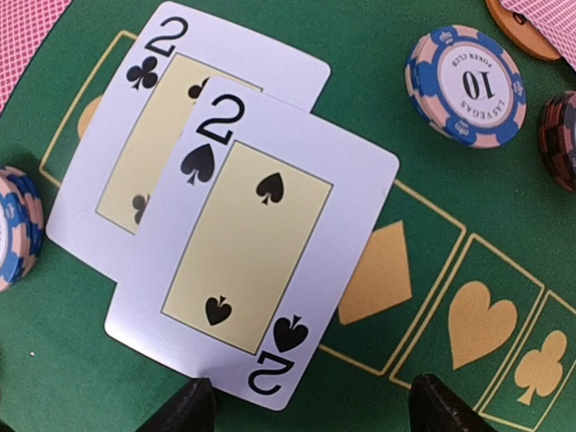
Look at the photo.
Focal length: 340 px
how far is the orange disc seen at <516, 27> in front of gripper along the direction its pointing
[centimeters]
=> approximately 5.7 centimetres
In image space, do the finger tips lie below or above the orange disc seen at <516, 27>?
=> below
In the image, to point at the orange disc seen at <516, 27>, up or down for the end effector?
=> up
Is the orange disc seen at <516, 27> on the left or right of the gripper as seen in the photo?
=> right
